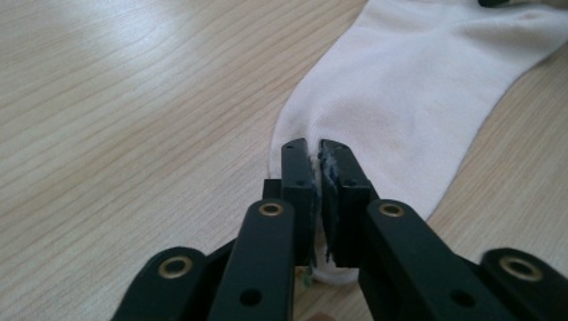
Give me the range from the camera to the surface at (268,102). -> Estimated at 0.132 meters.
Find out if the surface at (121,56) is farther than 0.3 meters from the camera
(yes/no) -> no
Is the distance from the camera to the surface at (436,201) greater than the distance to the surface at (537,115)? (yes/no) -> no
